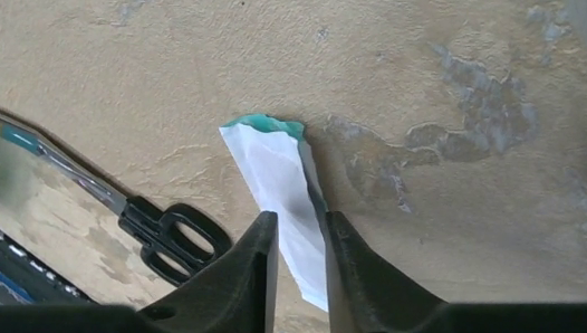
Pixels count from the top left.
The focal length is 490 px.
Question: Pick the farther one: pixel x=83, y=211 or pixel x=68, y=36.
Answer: Pixel x=83, y=211

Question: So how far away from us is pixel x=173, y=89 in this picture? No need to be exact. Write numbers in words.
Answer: Sixteen centimetres

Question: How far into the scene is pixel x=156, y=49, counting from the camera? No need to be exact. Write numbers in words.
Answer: Fifteen centimetres

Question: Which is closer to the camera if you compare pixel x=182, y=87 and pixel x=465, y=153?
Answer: Pixel x=465, y=153

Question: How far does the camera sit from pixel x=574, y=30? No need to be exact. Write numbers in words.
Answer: Nine centimetres

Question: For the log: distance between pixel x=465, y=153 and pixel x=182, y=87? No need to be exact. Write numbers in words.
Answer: Nine centimetres

